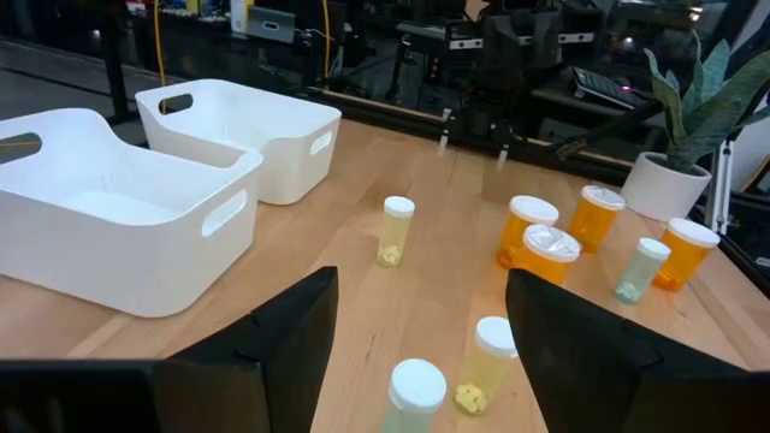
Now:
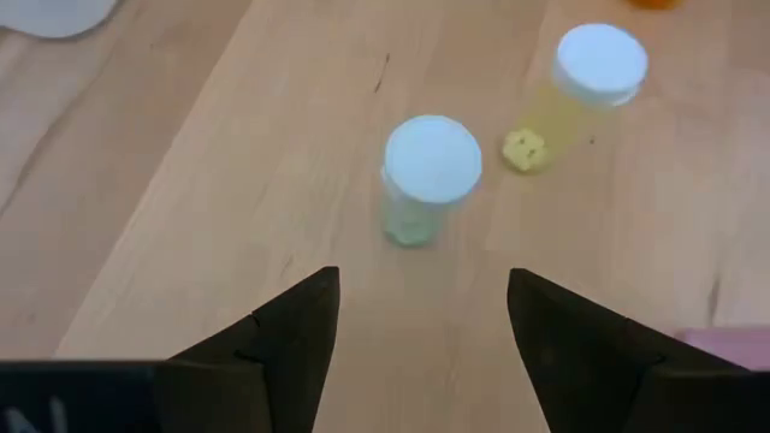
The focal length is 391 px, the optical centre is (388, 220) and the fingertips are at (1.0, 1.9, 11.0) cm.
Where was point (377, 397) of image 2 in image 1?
out of view
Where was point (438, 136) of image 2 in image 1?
[421, 368]
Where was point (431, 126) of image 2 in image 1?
[416, 363]
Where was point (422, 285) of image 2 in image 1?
out of view
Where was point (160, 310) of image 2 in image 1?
out of view
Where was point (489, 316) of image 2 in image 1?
out of view
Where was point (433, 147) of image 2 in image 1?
[419, 374]
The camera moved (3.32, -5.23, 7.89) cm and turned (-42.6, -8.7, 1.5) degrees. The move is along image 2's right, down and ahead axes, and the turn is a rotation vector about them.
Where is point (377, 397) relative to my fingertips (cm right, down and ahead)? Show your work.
Same point in image 1: out of view, so can't triangulate
Estimated depth ≈ 14.5 cm
Right of the camera = (x − centre x) × depth / focal length = (377 − 388) × 14.5 / 391 = -0.4 cm
Down from the camera = (y − centre y) × depth / focal length = (397 − 220) × 14.5 / 391 = 6.6 cm
From the fingertips = (right, down, depth) − fingertips = (-0.4, 6.6, 14.5) − (1.0, 1.9, 11.0) = (-1.4, 4.7, 3.5) cm
Between the fingers? no
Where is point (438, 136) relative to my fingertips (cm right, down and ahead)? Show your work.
Same point in image 1: (421, 368)
Lens distortion: small
Without the rotation = (421, 368) rotated by (42.6, 8.7, -1.5) degrees = (485, 60)
Shift in y = 60 − 136 = -76 px
Pixels from centre = 60 − 220 = -160 px
Depth = (focal length × move down − pixels from centre × move ahead) / shift = (391 × (-5.23) − (-160) × 7.89) / (-76) = (-2044.93 − (-1262.4)) / (-76) = -782.53 / (-76) = 10.3 cm
Right of the camera = (x − centre x) × depth / focal length = (438 − 388) × 10.3 / 391 = 1.3 cm
Down from the camera = (y − centre y) × depth / focal length = (136 − 220) × 10.3 / 391 = -2.2 cm
From the fingertips = (right, down, depth) − fingertips = (1.3, -2.2, 10.3) − (1.0, 1.9, 11.0) = (0.3, -4.1, -0.7) cm
Between the fingers? no
